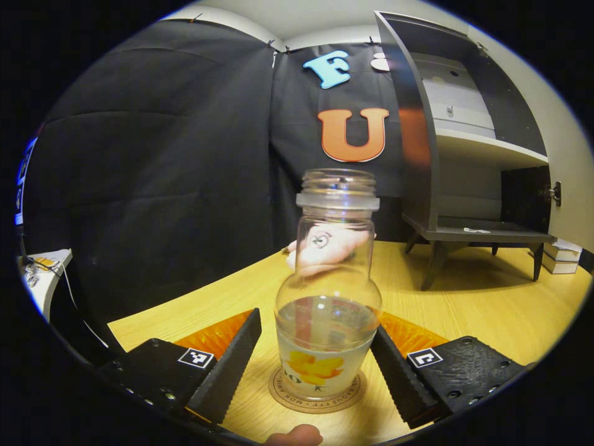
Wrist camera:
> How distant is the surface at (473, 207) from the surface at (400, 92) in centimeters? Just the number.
40.8
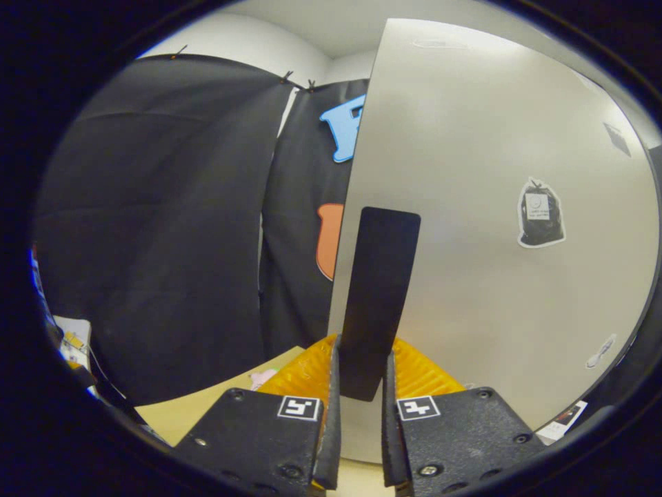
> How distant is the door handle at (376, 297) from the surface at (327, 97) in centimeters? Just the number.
117.6
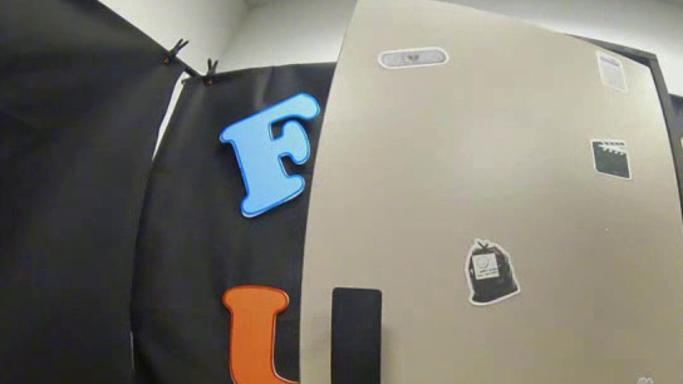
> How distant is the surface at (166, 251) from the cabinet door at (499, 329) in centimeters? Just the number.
80.7
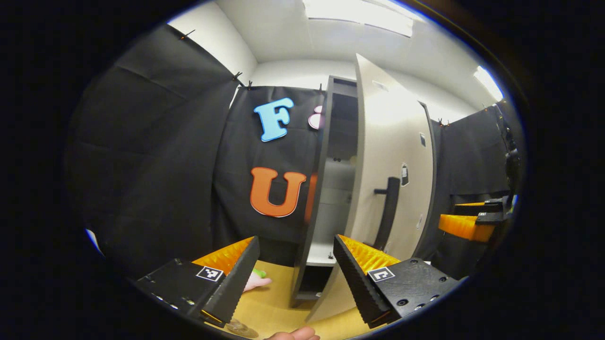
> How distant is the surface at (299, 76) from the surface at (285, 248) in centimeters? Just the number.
173.8
